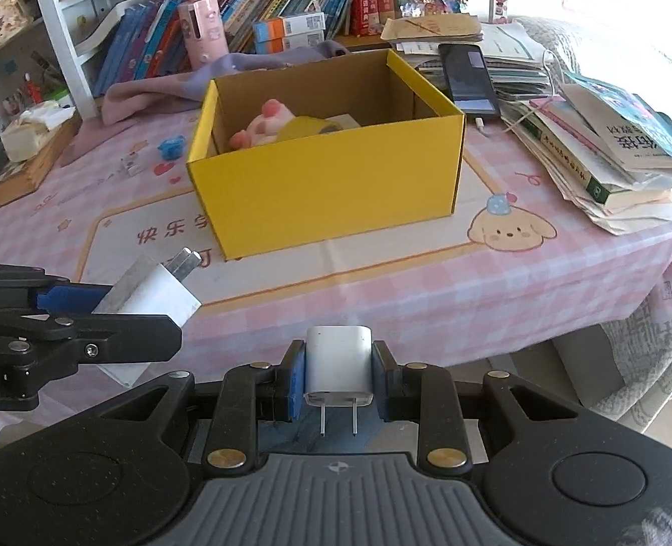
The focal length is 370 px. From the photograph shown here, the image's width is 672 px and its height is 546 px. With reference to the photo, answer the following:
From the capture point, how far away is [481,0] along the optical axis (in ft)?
2.264

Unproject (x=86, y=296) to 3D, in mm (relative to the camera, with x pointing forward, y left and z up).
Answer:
(153, 121, -12)

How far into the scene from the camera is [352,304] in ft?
1.066

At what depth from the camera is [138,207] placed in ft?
1.476

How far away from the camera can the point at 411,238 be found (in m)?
0.369

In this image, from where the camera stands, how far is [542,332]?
0.426m

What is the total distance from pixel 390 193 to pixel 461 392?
0.277 metres

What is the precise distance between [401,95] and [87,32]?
0.821 meters

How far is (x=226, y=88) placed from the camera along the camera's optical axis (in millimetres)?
429

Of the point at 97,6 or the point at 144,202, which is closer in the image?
the point at 144,202

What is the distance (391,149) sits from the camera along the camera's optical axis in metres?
0.306

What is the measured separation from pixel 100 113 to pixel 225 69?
345 millimetres

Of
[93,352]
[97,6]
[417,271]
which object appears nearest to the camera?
[93,352]

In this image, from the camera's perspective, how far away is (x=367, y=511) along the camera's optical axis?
1.79 inches

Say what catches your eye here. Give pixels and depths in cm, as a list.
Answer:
- yellow cardboard box (328, 183): 32.1 cm
- bookshelf (258, 7): 65.2 cm
- pink plush toy (268, 120): 39.8 cm
- small white charger (338, 363): 13.1 cm
- phone (466, 77): 51.2 cm
- pink bottle (203, 30): 59.2 cm

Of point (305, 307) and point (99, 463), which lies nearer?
point (99, 463)

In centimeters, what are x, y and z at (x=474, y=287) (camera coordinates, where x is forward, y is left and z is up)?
(32.9, -12.7, -1.3)

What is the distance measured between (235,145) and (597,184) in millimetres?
451
